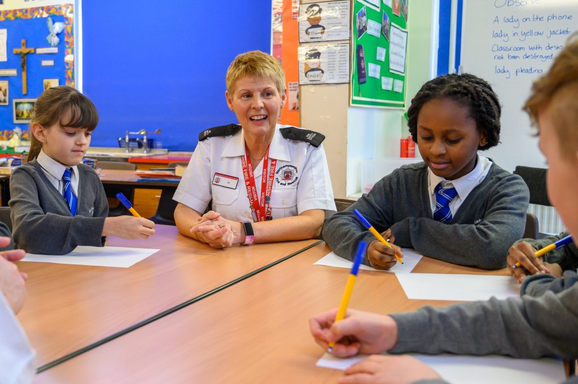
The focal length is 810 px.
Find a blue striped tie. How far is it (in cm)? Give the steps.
Location: (69, 192)
Endpoints: (66, 168), (73, 215)
Size in pixels = sqrt((73 - 66)**2 + (215 - 168)**2) = 48 px
Actual size ~ 14.8 cm
Distance = focal length * actual size / size in pixels = 810 * 14.8 / 48 = 249.8 cm
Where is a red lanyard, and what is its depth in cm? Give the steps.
Location: (265, 186)
Endpoints: (245, 148), (262, 220)
Size in pixels = sqrt((262 - 245)**2 + (220 - 148)**2) = 74 px
Actual size ~ 24.9 cm
Distance = focal length * actual size / size in pixels = 810 * 24.9 / 74 = 272.6 cm
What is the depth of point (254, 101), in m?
2.644
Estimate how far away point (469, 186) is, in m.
2.333
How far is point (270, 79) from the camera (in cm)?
266.5
